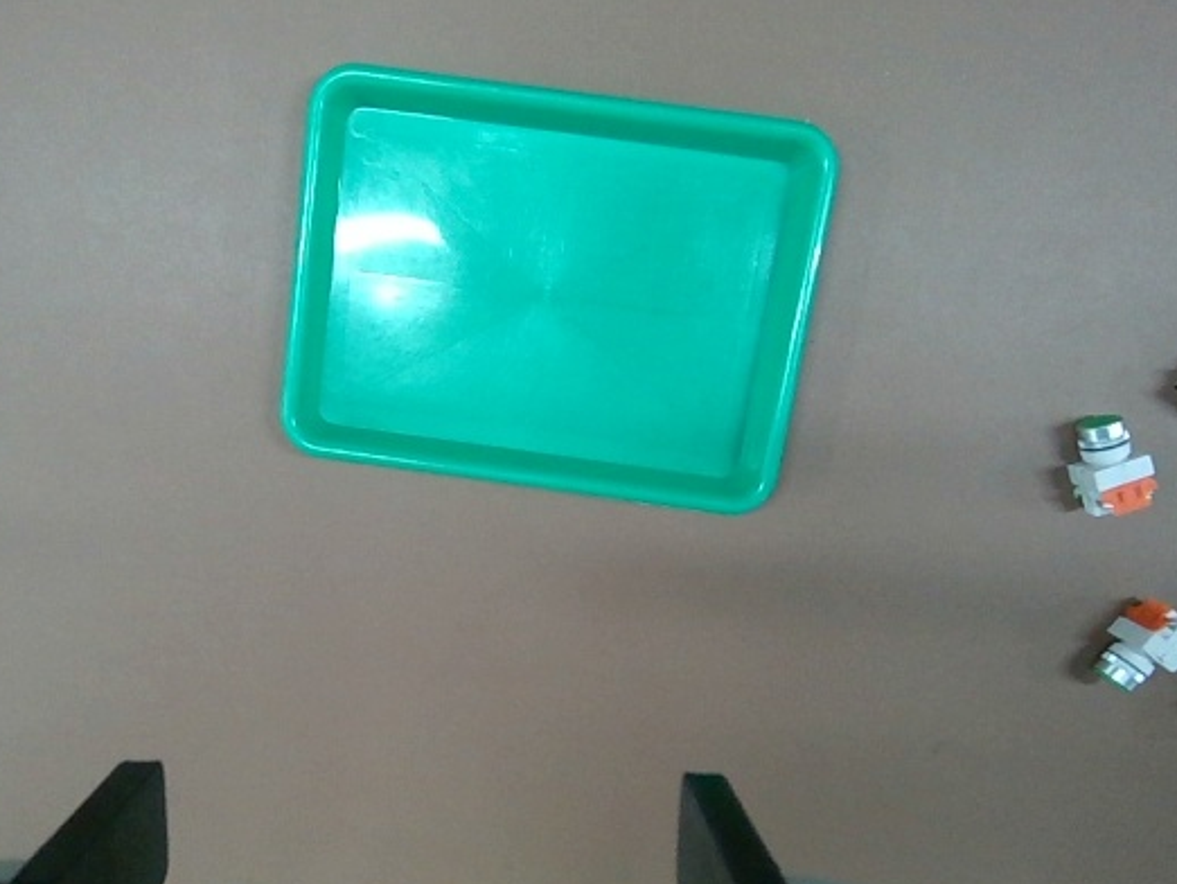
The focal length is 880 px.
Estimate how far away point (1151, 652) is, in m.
0.592
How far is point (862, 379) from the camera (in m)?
0.592
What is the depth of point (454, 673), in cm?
64.7
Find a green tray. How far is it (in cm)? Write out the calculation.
Location: (540, 280)
Opposite edges: (299, 251), (808, 324)
Size in pixels = √((808 − 299)² + (324 − 251)²) = 514 px
Actual size ≈ 33.5 cm
Depth = focal length × actual size ÷ size in pixels = 880 × 33.5 ÷ 514 = 57.4 cm
